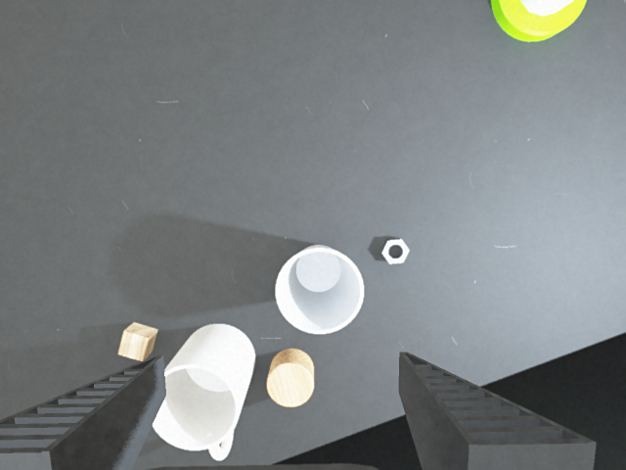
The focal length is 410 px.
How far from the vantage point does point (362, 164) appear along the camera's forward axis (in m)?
0.449

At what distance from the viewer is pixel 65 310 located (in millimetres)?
472

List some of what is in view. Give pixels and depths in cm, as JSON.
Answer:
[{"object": "nut", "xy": [397, 258], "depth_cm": 45.4}, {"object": "cup", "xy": [319, 290], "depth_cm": 46.5}, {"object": "cube", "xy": [137, 342], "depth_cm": 44.8}, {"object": "cylinder", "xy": [290, 378], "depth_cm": 44.2}, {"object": "mug", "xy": [203, 394], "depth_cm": 47.0}]

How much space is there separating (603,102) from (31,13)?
612mm

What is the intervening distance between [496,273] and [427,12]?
0.292 m

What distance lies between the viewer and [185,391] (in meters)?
0.453

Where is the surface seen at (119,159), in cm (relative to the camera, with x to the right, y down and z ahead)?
(-21.1, -8.3, 44.9)

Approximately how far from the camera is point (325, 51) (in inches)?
17.06

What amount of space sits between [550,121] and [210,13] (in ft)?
1.244

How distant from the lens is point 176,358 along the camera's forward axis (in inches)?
15.64

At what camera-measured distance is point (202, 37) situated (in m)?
0.432

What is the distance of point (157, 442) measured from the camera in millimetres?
495

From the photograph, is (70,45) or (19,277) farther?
(19,277)

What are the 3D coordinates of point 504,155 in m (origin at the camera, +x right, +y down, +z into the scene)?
(0.209, -0.087, 0.448)

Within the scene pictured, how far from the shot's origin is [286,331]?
1.560 feet

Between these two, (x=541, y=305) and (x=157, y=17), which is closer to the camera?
(x=157, y=17)

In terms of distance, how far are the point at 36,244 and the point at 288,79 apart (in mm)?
335

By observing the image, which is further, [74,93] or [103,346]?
[103,346]
